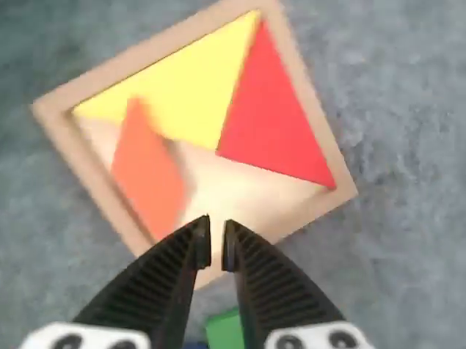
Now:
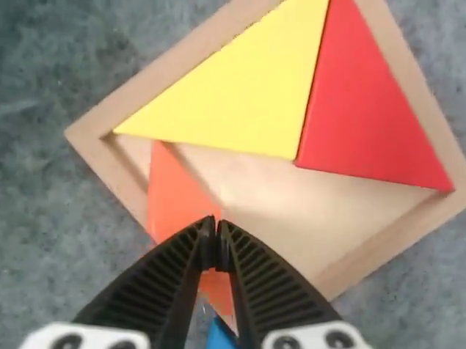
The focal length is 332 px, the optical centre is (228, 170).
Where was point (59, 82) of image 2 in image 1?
[22, 70]
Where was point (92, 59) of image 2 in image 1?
[50, 55]
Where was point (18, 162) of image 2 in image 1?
out of view
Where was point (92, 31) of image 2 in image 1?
[53, 33]
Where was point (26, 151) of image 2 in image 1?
out of view
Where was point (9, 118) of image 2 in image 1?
out of view
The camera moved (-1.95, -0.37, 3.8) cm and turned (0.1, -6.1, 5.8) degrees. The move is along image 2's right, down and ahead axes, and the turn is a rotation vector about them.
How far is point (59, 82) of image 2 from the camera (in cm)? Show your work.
Same point in image 1: (22, 70)
Lens distortion: small
Corrected for the turn = (22, 70) rotated by (-0.1, 6.1, -5.8) degrees = (60, 95)
Parallax in y = 95 - 82 = 13 px
Pixels from centre = 95 - 170 = -75 px
Depth = (focal length × move down - pixels from centre × move ahead) / parallax = (332 × (-0.37) - (-75) × 3.8) / 13 = (-122.84 - (-285)) / 13 = 162.16 / 13 = 12.5 cm
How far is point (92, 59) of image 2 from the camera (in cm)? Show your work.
Same point in image 1: (50, 55)
Lens distortion: small
Corrected for the turn = (50, 55) rotated by (-0.1, 6.1, -5.8) degrees = (83, 77)
Parallax in y = 77 - 59 = 18 px
Pixels from centre = 77 - 170 = -93 px
Depth = (focal length × move down - pixels from centre × move ahead) / parallax = (332 × (-0.37) - (-93) × 3.8) / 18 = (-122.84 - (-353.4)) / 18 = 230.56 / 18 = 12.8 cm
